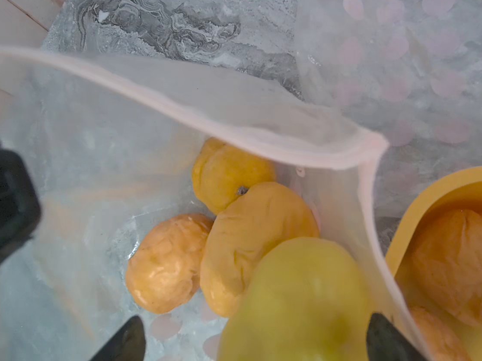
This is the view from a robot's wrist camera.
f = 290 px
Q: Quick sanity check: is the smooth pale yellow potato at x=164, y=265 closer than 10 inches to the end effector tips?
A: yes
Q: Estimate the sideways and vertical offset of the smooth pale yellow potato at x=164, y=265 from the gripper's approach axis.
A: left by 2.7 inches, down by 2.4 inches
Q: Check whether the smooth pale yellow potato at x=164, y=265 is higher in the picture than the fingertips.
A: yes
